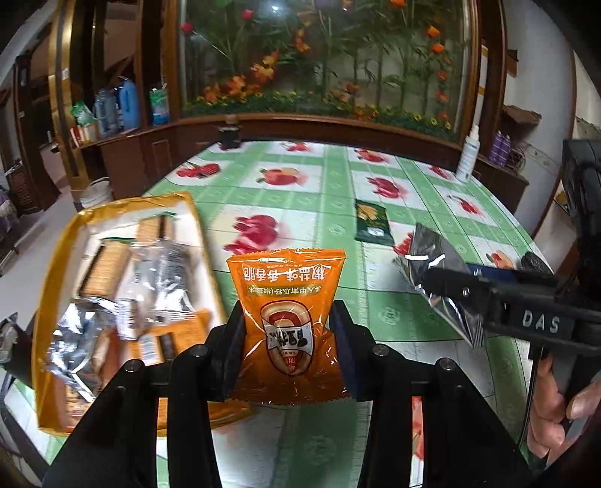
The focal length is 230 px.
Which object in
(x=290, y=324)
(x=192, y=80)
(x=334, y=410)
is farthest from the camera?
(x=192, y=80)

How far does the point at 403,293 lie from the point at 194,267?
22.3 cm

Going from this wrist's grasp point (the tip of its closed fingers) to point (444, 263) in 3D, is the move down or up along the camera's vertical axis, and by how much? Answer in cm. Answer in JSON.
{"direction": "up", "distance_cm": 2.2}

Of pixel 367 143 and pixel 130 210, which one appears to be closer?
pixel 130 210

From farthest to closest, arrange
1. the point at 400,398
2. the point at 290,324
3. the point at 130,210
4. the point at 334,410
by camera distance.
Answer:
the point at 130,210 → the point at 334,410 → the point at 290,324 → the point at 400,398

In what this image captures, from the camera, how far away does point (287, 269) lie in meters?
0.118

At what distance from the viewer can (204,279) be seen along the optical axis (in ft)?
0.745

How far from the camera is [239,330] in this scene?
0.096 meters

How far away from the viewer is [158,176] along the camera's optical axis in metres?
1.303

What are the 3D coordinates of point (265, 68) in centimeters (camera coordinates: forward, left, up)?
(98.0, 12.6, 95.8)

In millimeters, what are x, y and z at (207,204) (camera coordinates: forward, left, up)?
(348, 130, 67)

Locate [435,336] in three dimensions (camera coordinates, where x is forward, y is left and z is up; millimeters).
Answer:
(180, -142, -87)

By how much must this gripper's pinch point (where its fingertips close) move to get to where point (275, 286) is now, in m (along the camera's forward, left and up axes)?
(-0.016, 0.007, 0.015)

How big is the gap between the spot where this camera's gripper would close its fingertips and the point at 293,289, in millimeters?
21

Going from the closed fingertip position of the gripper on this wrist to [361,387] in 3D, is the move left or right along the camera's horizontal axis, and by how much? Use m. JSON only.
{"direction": "right", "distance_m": 0.024}

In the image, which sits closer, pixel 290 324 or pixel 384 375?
pixel 384 375

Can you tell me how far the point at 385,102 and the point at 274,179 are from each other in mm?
1120

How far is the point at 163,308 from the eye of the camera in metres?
0.170

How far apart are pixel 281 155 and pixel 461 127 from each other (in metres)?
1.292

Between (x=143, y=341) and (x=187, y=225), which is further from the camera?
(x=187, y=225)

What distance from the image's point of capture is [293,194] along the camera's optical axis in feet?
1.228

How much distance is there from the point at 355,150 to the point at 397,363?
1.994ft

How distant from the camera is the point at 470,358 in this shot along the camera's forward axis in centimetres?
15.5

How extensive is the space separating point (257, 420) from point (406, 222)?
326mm

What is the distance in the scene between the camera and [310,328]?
0.106 metres

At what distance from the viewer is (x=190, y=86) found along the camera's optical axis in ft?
3.581

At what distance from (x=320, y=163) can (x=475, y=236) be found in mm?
354
